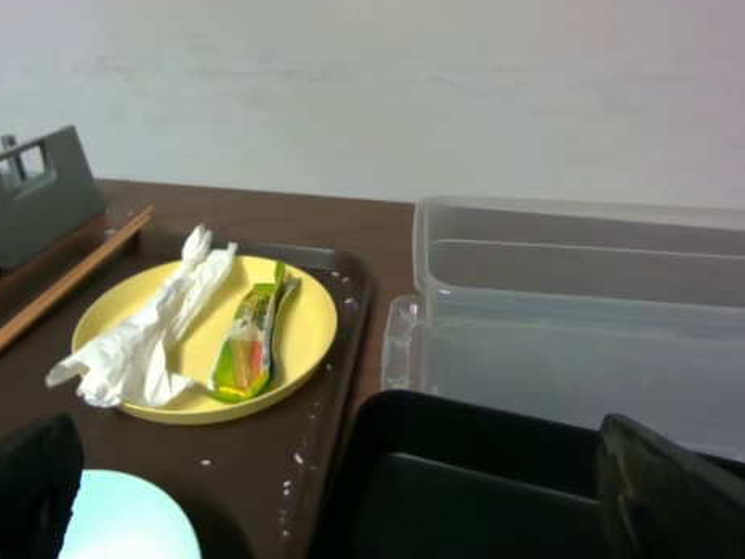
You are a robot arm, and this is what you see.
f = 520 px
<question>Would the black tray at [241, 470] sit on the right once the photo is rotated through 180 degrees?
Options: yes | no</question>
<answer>yes</answer>
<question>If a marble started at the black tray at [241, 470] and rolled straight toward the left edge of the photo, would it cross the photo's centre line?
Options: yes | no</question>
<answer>no</answer>
